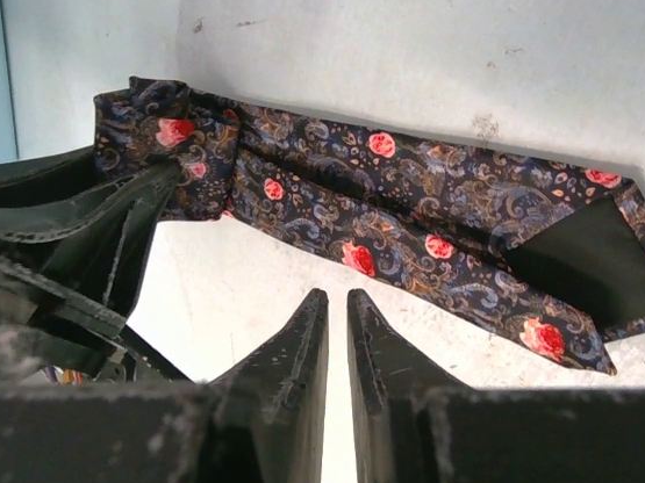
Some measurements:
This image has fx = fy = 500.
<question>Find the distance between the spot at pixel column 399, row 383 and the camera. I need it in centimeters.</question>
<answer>Roughly 7.8 cm.</answer>
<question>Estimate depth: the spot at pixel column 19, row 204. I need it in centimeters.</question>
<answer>20.2 cm or so.</answer>
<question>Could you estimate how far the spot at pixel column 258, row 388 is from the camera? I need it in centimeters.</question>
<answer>Estimated at 7.9 cm.</answer>
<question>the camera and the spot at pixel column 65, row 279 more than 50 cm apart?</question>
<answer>No</answer>
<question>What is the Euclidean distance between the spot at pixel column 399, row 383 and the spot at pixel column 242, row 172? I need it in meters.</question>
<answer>It comes to 0.198 m.</answer>
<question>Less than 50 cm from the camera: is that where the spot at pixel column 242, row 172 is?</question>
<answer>Yes</answer>
